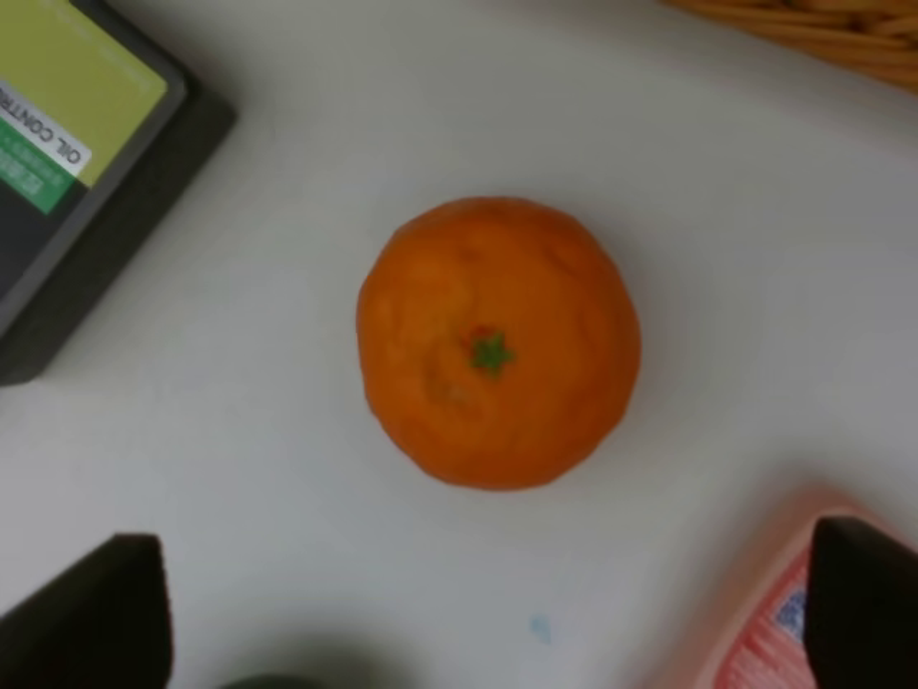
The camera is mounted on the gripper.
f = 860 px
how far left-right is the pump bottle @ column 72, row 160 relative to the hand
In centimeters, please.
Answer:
left: 10 cm
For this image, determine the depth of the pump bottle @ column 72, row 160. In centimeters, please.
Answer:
roughly 21 cm
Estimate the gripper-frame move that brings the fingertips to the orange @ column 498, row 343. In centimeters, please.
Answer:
right: 0 cm, then up: 0 cm, then forward: 8 cm
